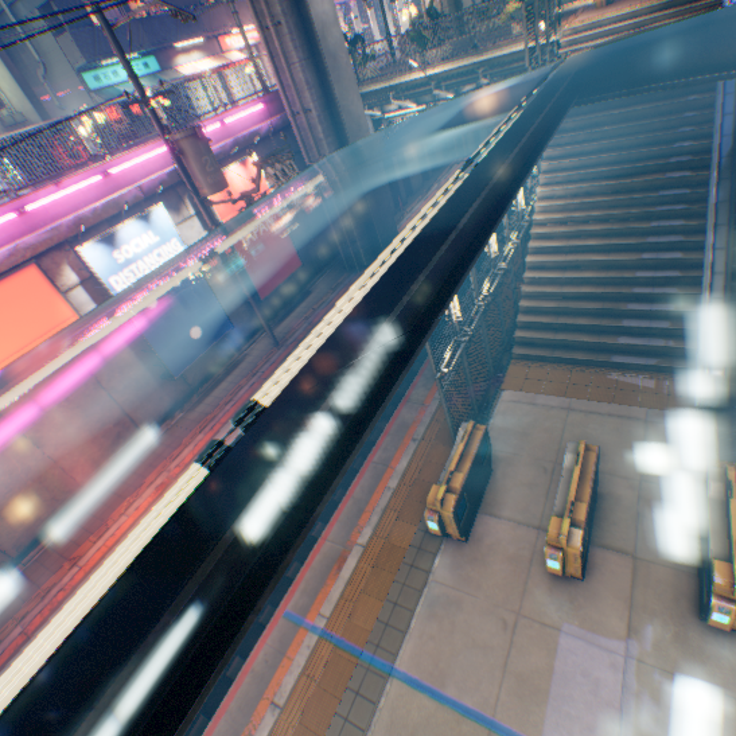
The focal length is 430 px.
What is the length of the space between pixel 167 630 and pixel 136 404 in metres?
13.7

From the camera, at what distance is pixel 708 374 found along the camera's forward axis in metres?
7.90

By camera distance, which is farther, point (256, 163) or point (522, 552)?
point (256, 163)

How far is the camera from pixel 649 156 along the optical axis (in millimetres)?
10618

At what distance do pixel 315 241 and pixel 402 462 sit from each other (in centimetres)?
1208

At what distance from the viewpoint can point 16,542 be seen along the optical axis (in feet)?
36.4

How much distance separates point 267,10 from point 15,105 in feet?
48.4

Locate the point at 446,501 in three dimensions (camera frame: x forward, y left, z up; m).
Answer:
(7.40, -1.34, -2.25)

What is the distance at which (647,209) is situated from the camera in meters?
10.3

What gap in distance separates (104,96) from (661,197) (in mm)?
24354

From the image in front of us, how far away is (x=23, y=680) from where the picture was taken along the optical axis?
98cm

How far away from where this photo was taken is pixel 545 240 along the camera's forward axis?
38.0ft

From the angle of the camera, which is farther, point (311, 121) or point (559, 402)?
point (311, 121)

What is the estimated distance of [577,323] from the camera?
1053 cm

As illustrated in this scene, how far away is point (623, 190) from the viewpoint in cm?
1079

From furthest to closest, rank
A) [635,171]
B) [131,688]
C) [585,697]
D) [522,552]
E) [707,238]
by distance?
[635,171], [707,238], [522,552], [585,697], [131,688]

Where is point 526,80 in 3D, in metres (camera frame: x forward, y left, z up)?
(4.11, -1.59, 2.88)

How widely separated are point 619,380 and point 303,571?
805cm

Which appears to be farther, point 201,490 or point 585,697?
point 585,697

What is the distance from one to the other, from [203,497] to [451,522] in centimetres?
710

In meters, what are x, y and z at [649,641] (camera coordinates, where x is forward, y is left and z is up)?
(6.18, -4.01, -3.87)

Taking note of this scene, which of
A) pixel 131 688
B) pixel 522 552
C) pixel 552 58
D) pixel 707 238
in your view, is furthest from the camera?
pixel 552 58

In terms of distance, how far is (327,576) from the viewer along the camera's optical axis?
334 inches
